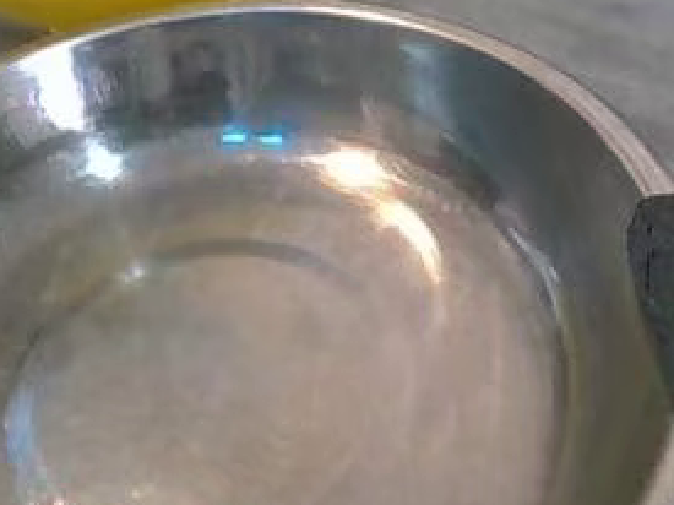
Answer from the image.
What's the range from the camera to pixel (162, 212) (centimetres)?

About 20.4 cm

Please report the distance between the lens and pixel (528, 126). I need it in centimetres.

About 18.1 cm

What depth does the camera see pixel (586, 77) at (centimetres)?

About 23.0 cm

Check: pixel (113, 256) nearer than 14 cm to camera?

No

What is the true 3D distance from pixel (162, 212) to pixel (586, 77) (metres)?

About 0.102 m

